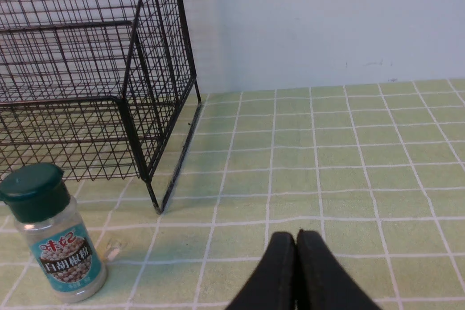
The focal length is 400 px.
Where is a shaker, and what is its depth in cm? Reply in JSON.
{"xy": [55, 234], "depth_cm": 26.9}
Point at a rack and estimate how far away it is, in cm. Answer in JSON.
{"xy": [91, 86], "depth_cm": 57.0}
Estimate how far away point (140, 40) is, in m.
0.360
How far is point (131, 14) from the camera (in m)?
0.515
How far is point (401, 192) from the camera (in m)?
0.380
